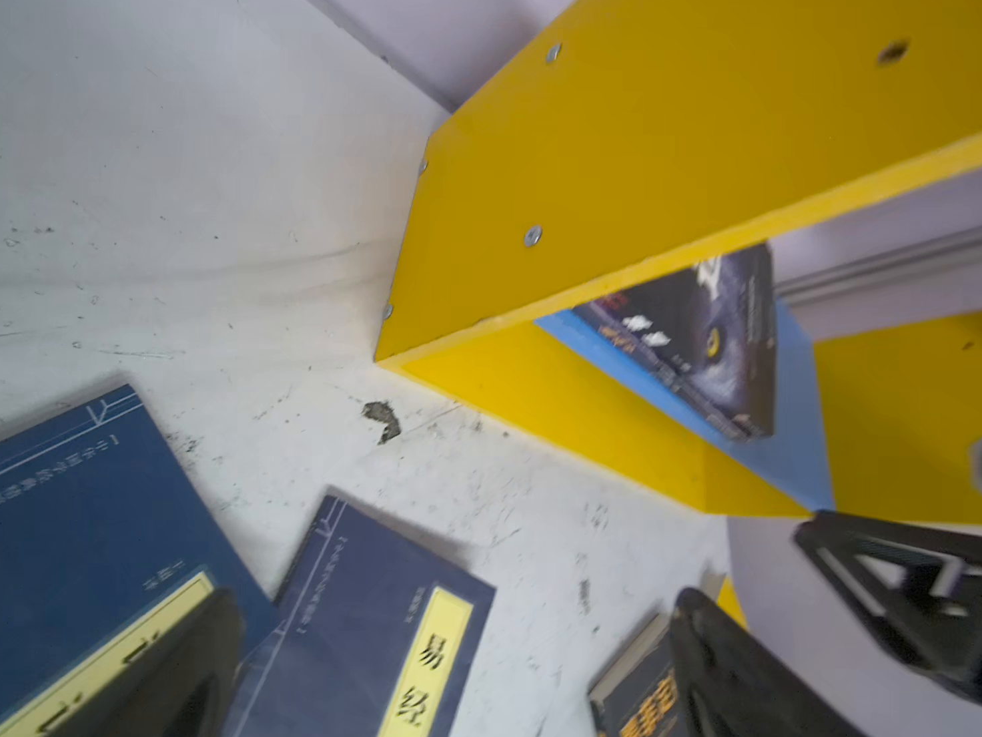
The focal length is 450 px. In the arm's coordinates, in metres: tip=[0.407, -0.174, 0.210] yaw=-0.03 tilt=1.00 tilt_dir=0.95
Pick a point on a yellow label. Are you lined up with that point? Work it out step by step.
Yellow label: pixel (439, 636)
Going straight down, the gripper lands at: (221, 563)
Gap right in the picture ≈ 0.134 m
Gap up in the picture ≈ -0.049 m
Picture right, in the arm's axes = (cos(yaw), sin(yaw)) = (cos(-0.03), sin(-0.03)) = (1.000, -0.030)
Picture up, in the arm's axes = (-sin(yaw), cos(yaw)) = (0.030, 1.000)
Move = gap right * picture right + gap up * picture up = 0.134 * (1.000, -0.030) + (-0.049) * (0.030, 1.000) = (0.133, -0.053) m
Goal = tip + move = (0.407, -0.174) + (0.133, -0.053) = (0.540, -0.227) m
Length of the move = sqrt(0.133^2 + (-0.053)^2) = 0.143 m
Lined up (within 0.02 m)? 0.143 >= 0.02, so no
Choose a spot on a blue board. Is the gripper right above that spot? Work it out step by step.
Blue board: pixel (786, 458)
Going straight down, the gripper lands at: (221, 563)
Gap right in the picture ≈ 0.438 m
Gap up in the picture ≈ 0.063 m
Picture right, in the arm's axes = (cos(yaw), sin(yaw)) = (cos(-0.03), sin(-0.03)) = (1.000, -0.030)
Picture up, in the arm's axes = (-sin(yaw), cos(yaw)) = (0.030, 1.000)
Move = gap right * picture right + gap up * picture up = 0.438 * (1.000, -0.030) + 0.063 * (0.030, 1.000) = (0.440, 0.050) m
Goal = tip + move = (0.407, -0.174) + (0.440, 0.050) = (0.847, -0.124) m
Length of the move = sqrt(0.440^2 + 0.050^2) = 0.443 m
Lined up (within 0.02 m)? 0.443 >= 0.02, so no
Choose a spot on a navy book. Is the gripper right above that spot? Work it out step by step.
Navy book: pixel (21, 569)
Going straight down, the gripper lands at: (221, 563)
Gap right in the picture ≈ -0.071 m
Gap up in the picture ≈ 0.002 m
Picture right, in the arm's axes = (cos(yaw), sin(yaw)) = (cos(-0.03), sin(-0.03)) = (1.000, -0.030)
Picture up, in the arm's axes = (-sin(yaw), cos(yaw)) = (0.030, 1.000)
Move = gap right * picture right + gap up * picture up = -0.071 * (1.000, -0.030) + 0.002 * (0.030, 1.000) = (-0.071, 0.004) m
Goal = tip + move = (0.407, -0.174) + (-0.071, 0.004) = (0.336, -0.170) m
Length of the move = sqrt((-0.071)^2 + 0.004^2) = 0.071 m
Lined up (within 0.02 m)? 0.071 >= 0.02, so no
